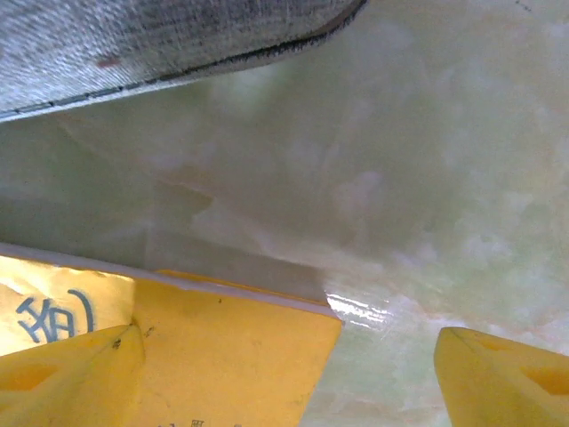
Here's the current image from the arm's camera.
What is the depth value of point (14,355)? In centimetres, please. 7.3
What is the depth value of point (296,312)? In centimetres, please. 10.2
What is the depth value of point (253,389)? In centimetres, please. 10.9
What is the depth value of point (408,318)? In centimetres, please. 11.9
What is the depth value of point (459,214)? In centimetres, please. 10.9
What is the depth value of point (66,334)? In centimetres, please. 10.0
